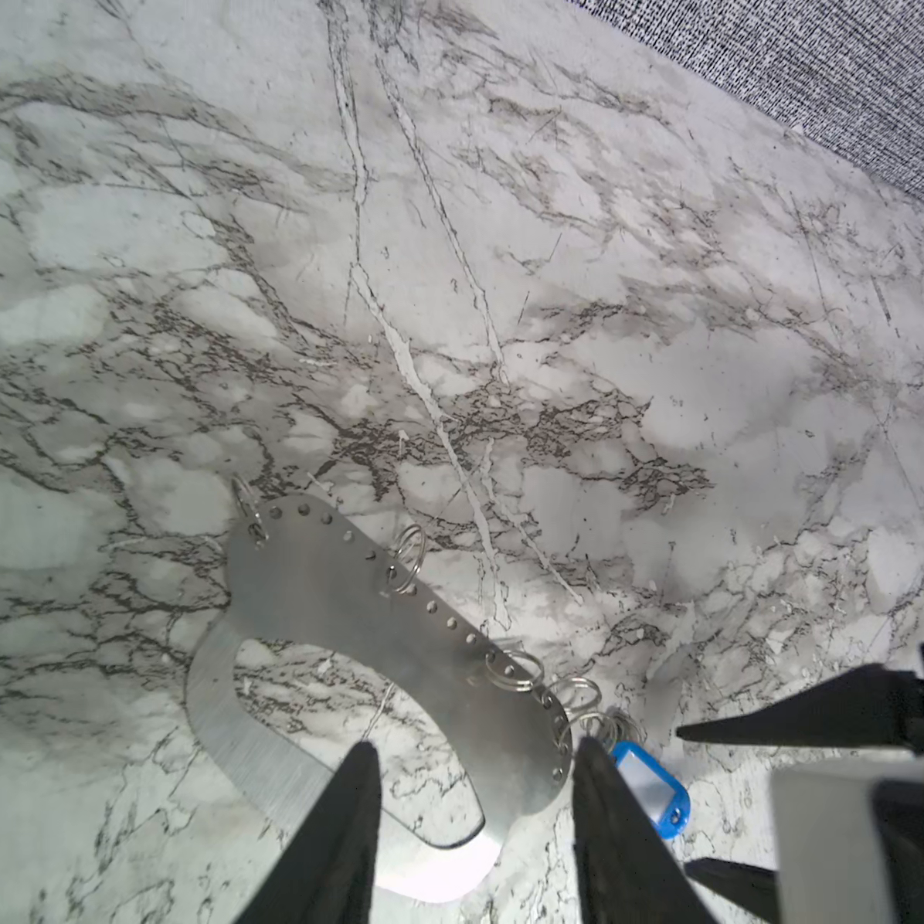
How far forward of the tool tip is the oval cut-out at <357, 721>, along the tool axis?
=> 62 mm.
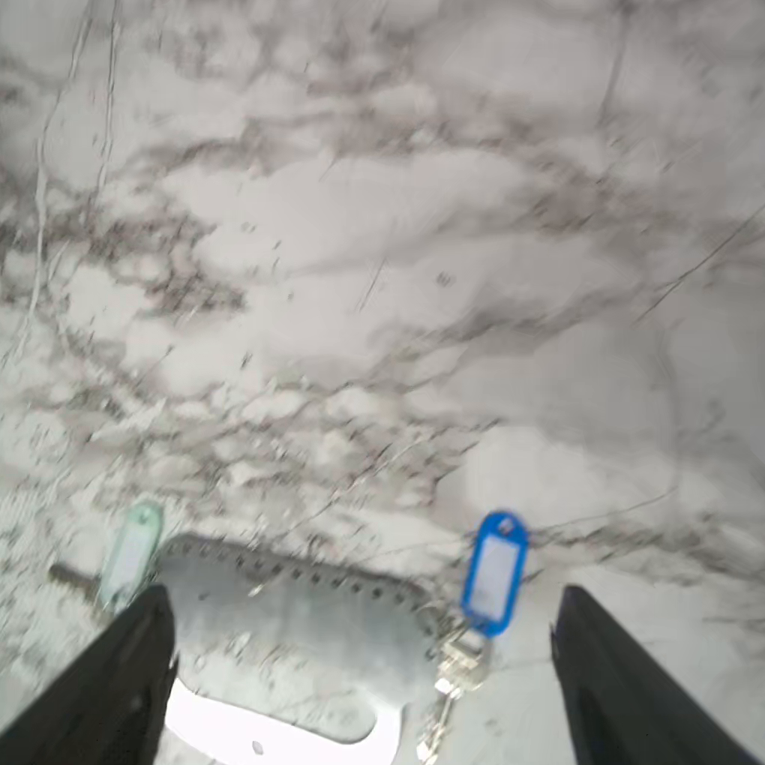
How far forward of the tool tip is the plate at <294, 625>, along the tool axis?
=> 92 mm.
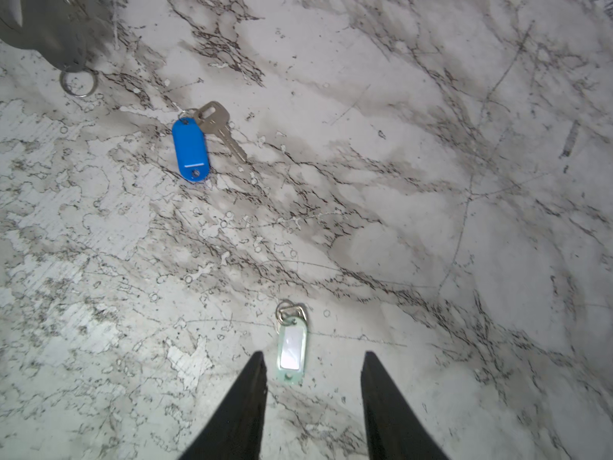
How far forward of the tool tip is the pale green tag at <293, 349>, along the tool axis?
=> 76 mm.
